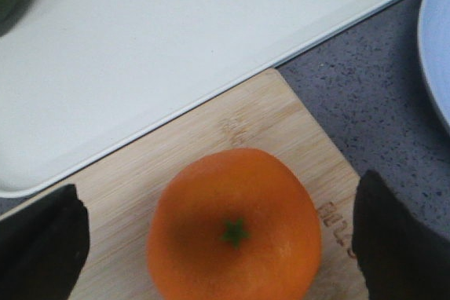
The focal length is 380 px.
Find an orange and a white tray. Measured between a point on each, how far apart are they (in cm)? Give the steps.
Orange: at (234, 239), depth ≈ 14.1 cm
White tray: at (112, 48), depth ≈ 26.6 cm
Offset across the image ≈ 12.8 cm
Depth offset = 26.6 − 14.1 = 12.5 cm
Straight-line distance = √(offset across the image² + depth offset²) = √(12.8² + 12.5²) = 17.9 cm
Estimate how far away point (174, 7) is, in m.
0.277
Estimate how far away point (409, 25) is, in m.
0.259
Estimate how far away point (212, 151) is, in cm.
21.8
